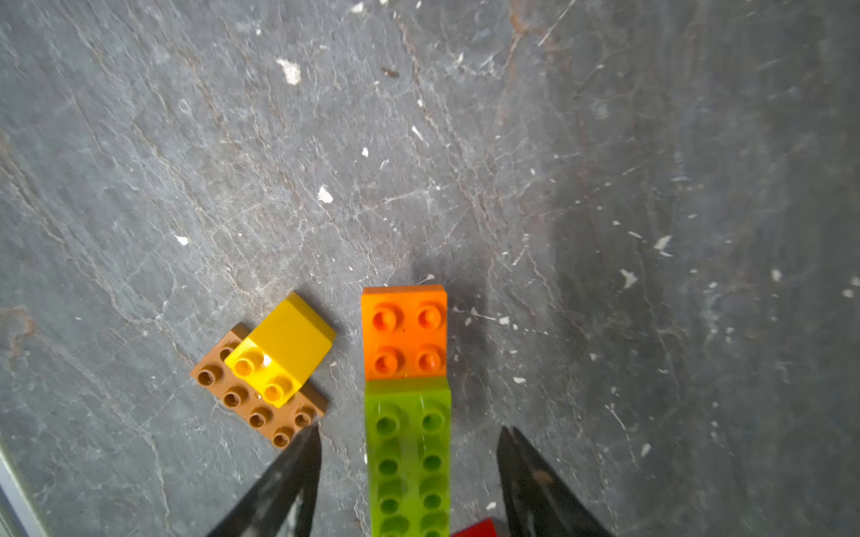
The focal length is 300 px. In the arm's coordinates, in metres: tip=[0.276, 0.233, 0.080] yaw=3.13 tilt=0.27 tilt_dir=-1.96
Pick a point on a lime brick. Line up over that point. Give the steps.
Lime brick: at (407, 405)
Where the gripper would land: (413, 419)
Error right in the image ≈ -0.002 m
Error up in the image ≈ 0.004 m
Image right, in the arm's axes = (cos(yaw), sin(yaw)) = (cos(3.13), sin(3.13)) = (-1.000, 0.012)
Image up, in the arm's axes = (-sin(yaw), cos(yaw)) = (-0.012, -1.000)
Move = error right × image right + error up × image up = -0.002 × (-1.000, 0.012) + 0.004 × (-0.012, -1.000) = (0.002, -0.004) m
Target = tip + move = (0.276, 0.233) + (0.002, -0.004) = (0.278, 0.229) m
Distance to move = √(0.002² + (-0.004)²) = 0.004 m
Already lined up (within 0.02 m)? 0.004 < 0.02, so yes
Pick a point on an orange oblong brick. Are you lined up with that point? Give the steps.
Orange oblong brick: at (404, 314)
Where the gripper would land: (413, 419)
Error right in the image ≈ -0.002 m
Error up in the image ≈ 0.032 m
Image right, in the arm's axes = (cos(yaw), sin(yaw)) = (cos(3.13), sin(3.13)) = (-1.000, 0.012)
Image up, in the arm's axes = (-sin(yaw), cos(yaw)) = (-0.012, -1.000)
Move = error right × image right + error up × image up = -0.002 × (-1.000, 0.012) + 0.032 × (-0.012, -1.000) = (0.002, -0.032) m
Target = tip + move = (0.276, 0.233) + (0.002, -0.032) = (0.278, 0.201) m
Distance to move = √(0.002² + (-0.032)²) = 0.032 m
Lined up (within 0.02 m)? 0.032 ≥ 0.02, so no
